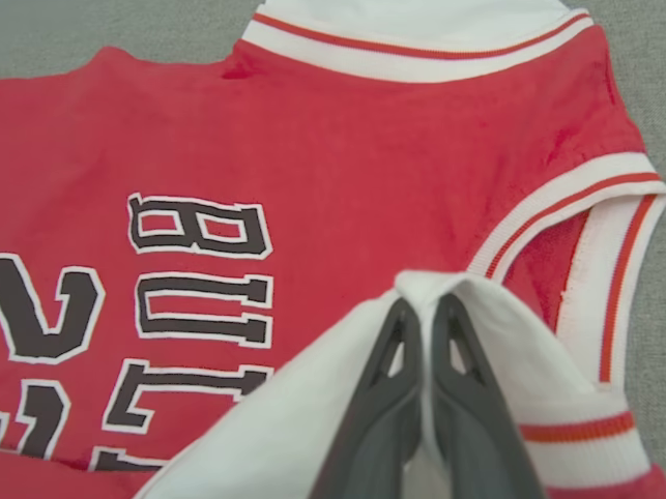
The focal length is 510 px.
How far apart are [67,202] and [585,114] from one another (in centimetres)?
22.5

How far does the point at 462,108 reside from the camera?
0.203 m

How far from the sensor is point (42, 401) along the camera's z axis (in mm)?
208

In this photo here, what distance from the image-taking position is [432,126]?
0.204 meters

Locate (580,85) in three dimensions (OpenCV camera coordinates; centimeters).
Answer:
(9.1, -6.1, 18.0)

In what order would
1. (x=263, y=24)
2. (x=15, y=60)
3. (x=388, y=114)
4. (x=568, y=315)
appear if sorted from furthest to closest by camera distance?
(x=15, y=60) > (x=263, y=24) > (x=388, y=114) > (x=568, y=315)

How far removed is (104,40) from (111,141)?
97mm

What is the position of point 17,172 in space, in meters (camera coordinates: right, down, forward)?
(-0.153, -0.037, 0.272)

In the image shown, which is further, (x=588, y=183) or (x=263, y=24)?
(x=263, y=24)

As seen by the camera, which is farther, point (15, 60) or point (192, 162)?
point (15, 60)

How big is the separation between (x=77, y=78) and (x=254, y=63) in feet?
0.354

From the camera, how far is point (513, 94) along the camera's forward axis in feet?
0.643

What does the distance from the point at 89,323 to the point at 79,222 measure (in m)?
0.051

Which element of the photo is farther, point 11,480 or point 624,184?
point 11,480

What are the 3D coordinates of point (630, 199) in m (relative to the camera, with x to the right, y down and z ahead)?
(0.103, -0.018, 0.166)

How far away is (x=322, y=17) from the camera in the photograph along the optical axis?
23.6 cm

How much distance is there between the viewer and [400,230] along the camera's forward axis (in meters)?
0.190

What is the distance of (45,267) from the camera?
0.237m

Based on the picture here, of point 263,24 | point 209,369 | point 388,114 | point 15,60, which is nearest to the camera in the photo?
point 209,369

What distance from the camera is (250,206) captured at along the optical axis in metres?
0.214

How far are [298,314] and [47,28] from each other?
268mm

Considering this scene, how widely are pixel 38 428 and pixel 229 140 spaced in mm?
134

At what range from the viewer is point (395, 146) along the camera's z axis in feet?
0.675
